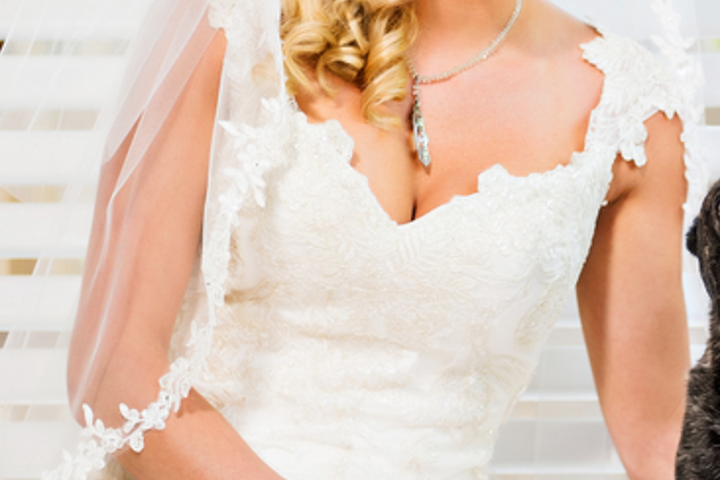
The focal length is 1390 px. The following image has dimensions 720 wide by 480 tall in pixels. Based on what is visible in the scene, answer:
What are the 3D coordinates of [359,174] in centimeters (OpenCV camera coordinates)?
(0, -9, 186)

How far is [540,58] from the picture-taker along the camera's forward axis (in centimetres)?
209

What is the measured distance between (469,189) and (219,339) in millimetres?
407

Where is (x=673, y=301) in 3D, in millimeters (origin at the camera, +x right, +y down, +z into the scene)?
(486, 97, 2120)

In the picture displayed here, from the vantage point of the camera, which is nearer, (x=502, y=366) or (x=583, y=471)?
(x=502, y=366)

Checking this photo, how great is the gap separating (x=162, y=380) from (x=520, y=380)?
563 mm

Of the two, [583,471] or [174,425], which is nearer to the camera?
[174,425]

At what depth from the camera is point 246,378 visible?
1972 mm

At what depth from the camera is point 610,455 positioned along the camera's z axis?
2448mm

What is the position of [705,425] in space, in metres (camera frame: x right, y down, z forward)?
(0.40, 0.22, 1.59)

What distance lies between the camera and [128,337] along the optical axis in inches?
73.0

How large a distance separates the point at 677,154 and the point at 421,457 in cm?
63

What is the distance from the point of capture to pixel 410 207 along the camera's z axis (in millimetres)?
1943

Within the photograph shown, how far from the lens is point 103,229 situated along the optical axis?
75.3 inches

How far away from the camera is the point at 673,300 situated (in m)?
2.12

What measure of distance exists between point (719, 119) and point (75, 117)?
1405 mm

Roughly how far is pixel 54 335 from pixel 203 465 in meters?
0.34

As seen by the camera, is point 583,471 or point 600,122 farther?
point 583,471

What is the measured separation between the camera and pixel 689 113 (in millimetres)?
2111

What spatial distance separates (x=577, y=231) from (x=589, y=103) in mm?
238

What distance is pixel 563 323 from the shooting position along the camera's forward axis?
96.0 inches
